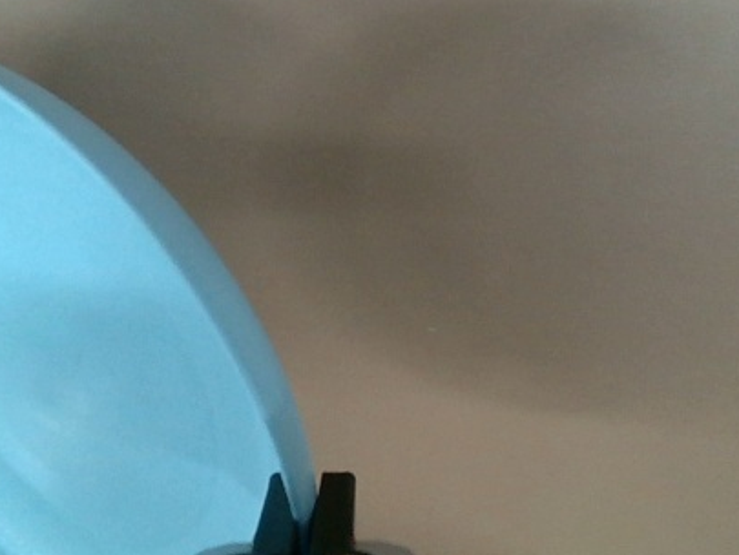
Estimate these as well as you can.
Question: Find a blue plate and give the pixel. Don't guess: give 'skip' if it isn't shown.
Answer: [10, 338]

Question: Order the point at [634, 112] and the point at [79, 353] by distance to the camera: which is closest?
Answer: The point at [79, 353]

